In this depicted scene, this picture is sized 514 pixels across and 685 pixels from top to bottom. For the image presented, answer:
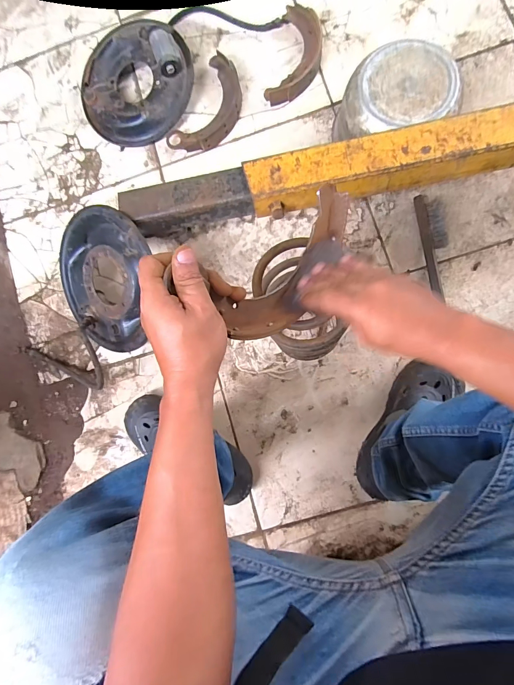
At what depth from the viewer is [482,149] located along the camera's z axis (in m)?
0.533

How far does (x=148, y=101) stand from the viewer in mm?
762

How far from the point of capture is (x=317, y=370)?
0.695 metres

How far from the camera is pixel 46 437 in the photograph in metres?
0.748

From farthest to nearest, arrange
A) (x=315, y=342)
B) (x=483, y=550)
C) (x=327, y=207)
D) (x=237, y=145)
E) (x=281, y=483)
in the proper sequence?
(x=237, y=145) → (x=281, y=483) → (x=315, y=342) → (x=327, y=207) → (x=483, y=550)

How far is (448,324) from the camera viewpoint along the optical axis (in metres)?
0.302

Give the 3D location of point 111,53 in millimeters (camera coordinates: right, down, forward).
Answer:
(-322, -639, 761)

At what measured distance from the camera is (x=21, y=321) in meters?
0.779

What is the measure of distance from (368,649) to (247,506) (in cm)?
40.4

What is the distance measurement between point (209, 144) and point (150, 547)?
0.768 metres

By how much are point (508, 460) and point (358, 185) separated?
17.95 inches

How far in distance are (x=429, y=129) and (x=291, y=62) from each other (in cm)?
40.5

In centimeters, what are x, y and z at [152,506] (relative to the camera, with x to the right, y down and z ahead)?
(-7.9, 12.4, 26.0)

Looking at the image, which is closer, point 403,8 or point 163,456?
point 163,456

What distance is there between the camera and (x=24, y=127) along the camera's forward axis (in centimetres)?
81.7

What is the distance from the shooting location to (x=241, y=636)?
0.958 feet

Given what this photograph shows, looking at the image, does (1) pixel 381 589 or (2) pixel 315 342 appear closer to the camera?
(1) pixel 381 589

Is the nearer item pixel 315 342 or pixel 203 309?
pixel 203 309

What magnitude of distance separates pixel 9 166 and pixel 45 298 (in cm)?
33.7

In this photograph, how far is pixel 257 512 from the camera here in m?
0.676

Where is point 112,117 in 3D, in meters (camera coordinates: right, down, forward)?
(-0.324, -0.503, 0.772)

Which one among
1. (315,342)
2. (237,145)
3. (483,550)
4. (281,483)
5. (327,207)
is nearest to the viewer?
(483,550)

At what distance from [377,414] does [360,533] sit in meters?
0.225
